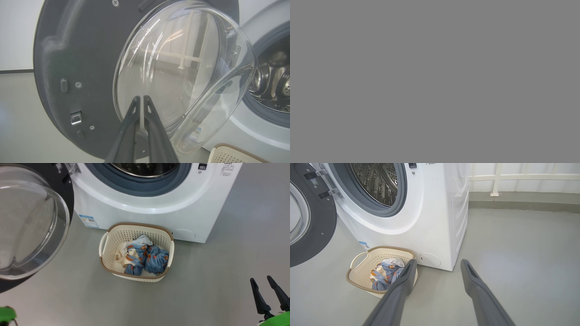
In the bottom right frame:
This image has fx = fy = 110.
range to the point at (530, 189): 988 millimeters.
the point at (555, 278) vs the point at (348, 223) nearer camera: The point at (555, 278).
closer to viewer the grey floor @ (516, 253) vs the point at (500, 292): The point at (500, 292).
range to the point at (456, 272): 540 millimeters.
